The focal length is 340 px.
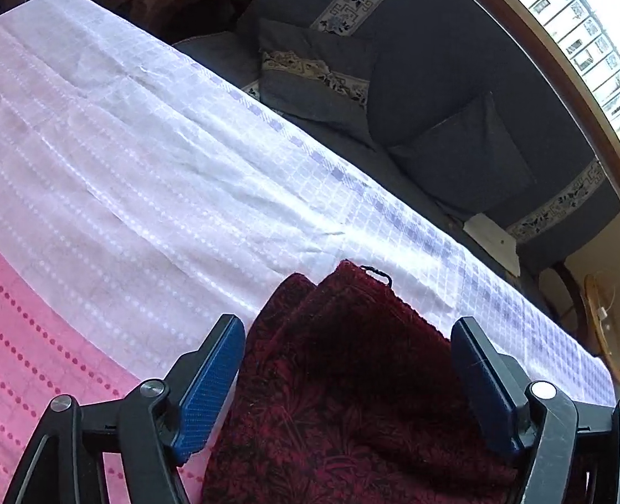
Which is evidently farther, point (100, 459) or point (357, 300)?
point (357, 300)

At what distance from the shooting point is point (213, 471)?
11.9 cm

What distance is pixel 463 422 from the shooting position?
17.3 cm

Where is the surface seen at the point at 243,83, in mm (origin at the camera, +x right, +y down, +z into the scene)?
(-175, -415, 768)

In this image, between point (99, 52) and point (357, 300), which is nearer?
point (357, 300)

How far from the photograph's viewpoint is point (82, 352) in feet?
0.487

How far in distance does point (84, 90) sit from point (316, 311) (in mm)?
250

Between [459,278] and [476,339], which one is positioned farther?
[459,278]

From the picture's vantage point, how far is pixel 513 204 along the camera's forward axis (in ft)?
3.498

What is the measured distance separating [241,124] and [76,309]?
8.20 inches

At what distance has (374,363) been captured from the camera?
0.169 m

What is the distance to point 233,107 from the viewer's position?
29.2 centimetres

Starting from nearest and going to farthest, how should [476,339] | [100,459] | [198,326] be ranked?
[100,459] < [476,339] < [198,326]

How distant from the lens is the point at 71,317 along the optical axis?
153 mm

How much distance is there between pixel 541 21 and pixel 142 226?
1.515m

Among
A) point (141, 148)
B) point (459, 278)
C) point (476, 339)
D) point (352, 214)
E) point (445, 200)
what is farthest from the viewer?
point (445, 200)

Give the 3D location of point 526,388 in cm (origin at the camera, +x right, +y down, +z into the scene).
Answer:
(5.3, 3.6, 6.8)

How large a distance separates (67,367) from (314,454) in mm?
134

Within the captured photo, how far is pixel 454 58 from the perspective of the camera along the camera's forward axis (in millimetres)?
832

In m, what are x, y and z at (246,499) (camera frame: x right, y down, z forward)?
(-0.029, 0.103, 0.112)

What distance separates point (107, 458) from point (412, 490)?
16.7 centimetres

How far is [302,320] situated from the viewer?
6.57 inches

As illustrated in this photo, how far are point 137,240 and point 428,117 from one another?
3.195ft
